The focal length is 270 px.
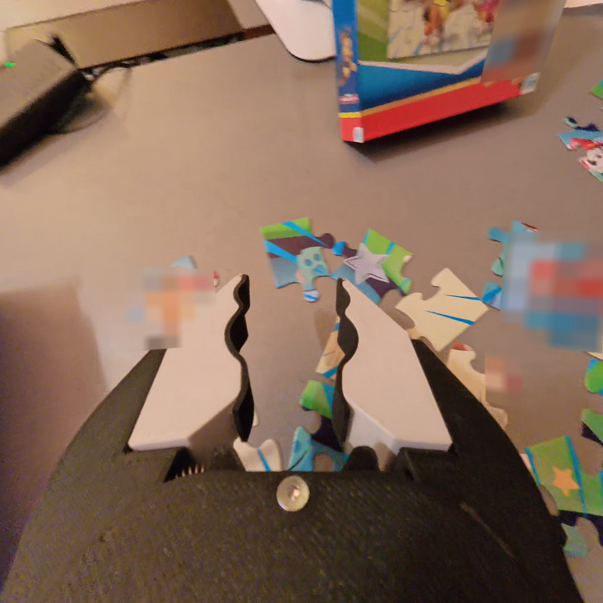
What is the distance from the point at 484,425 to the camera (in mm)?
66

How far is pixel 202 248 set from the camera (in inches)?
8.84

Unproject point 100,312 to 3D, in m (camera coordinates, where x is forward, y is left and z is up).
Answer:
(0.204, 0.154, -0.008)

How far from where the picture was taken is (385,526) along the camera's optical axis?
4.5 cm

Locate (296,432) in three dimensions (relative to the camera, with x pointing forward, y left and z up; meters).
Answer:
(0.179, 0.004, -0.088)

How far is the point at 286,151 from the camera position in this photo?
0.263 m

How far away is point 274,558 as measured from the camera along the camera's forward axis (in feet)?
0.135

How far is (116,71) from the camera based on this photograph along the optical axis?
0.295 m

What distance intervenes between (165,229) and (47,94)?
16.7 centimetres

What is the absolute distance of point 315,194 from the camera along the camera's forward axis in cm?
24.7

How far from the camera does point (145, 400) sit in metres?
0.070

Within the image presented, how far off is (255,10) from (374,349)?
0.450 metres

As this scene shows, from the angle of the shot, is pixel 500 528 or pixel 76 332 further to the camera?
pixel 76 332

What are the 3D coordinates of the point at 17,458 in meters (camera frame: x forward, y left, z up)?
(0.168, 0.183, -0.101)

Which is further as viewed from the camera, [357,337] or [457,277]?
[457,277]

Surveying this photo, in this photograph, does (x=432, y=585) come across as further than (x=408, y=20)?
No

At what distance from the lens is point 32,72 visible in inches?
9.75

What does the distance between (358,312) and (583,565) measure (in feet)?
0.705

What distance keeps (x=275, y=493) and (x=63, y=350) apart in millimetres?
221

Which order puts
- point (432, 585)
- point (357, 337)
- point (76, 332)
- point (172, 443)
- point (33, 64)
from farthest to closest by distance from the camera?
point (33, 64) → point (76, 332) → point (357, 337) → point (172, 443) → point (432, 585)

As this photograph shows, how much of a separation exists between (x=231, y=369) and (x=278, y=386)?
116 millimetres

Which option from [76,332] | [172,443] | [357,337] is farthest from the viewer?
[76,332]

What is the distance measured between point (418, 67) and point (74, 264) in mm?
317
